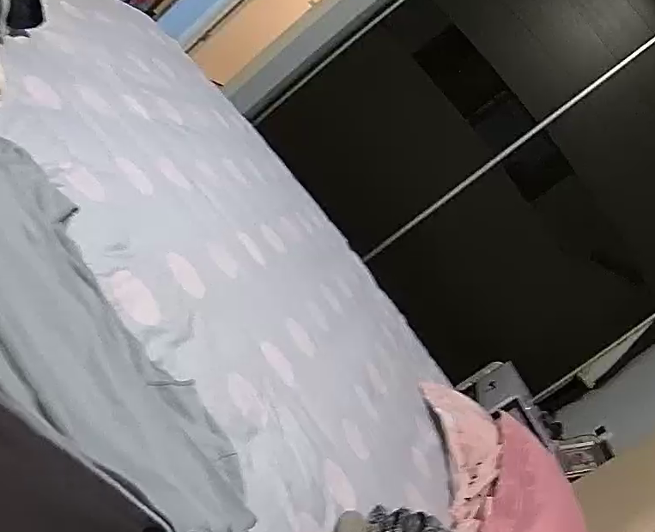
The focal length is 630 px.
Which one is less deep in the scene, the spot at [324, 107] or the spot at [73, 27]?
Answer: The spot at [73, 27].
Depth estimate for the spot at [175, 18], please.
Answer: Approx. 3.98 m.
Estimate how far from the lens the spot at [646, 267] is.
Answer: Approx. 2.60 m.
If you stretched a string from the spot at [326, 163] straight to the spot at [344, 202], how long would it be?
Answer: Approx. 0.19 m.
